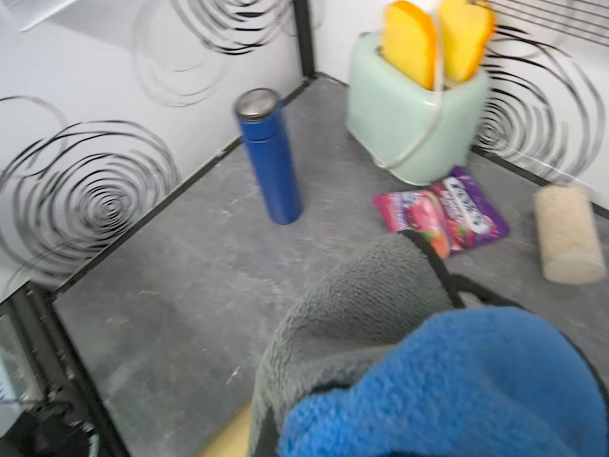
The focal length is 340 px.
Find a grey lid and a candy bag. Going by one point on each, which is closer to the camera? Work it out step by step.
Grey lid: pixel (257, 102), depth ≈ 42.4 cm
Candy bag: pixel (450, 213), depth ≈ 51.6 cm
Comparison: 42.4 < 51.6
Closer to the camera: grey lid
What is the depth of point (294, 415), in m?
0.070
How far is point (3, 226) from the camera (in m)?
0.540
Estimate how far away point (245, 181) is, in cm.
66.2
